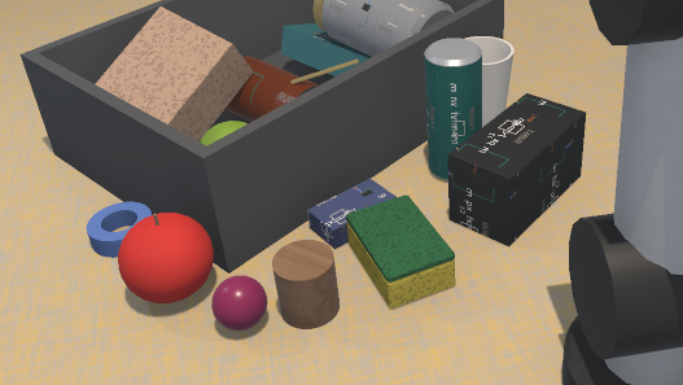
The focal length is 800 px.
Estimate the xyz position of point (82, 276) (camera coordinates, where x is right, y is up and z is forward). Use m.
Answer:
(-0.223, -0.072, 0.726)

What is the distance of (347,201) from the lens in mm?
739

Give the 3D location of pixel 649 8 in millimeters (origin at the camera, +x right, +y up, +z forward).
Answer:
(145, 86, 363)

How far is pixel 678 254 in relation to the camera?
0.455 metres

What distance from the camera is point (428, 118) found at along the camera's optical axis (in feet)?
2.496

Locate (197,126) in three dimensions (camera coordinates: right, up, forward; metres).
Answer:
(-0.145, 0.067, 0.830)

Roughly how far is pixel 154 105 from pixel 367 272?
0.282m

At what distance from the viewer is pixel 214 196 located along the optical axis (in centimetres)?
66.3

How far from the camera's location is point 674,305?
462 millimetres

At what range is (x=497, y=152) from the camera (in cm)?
68.9

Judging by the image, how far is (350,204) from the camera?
0.735 metres

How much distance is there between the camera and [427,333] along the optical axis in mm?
630

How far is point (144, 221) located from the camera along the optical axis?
2.198ft

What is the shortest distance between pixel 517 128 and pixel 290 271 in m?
0.246

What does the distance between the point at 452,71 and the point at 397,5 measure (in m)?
0.156

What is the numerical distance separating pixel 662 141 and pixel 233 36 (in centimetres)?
66.0
